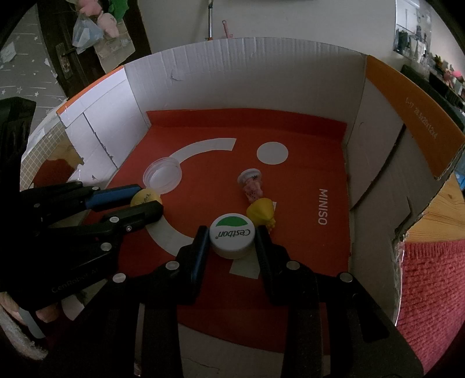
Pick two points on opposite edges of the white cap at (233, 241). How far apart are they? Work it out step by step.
Physical size ≈ 3.2 cm
Edge pixels: (227, 213), (238, 258)
Apparent size = √((238 - 227)² + (258 - 213)²) = 46 px
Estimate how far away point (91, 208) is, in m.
0.12
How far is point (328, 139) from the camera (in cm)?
17.2
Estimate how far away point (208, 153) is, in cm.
18.9
